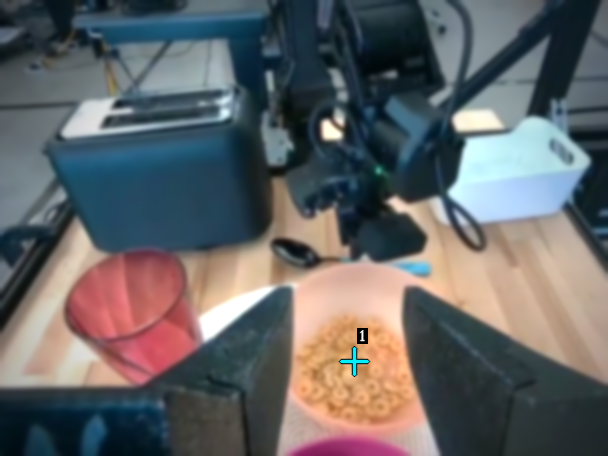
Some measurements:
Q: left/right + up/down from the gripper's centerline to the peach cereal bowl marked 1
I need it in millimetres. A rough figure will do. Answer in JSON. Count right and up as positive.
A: {"right_mm": 32, "up_mm": -213}
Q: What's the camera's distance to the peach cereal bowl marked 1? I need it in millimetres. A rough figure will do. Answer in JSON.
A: {"answer_mm": 420}
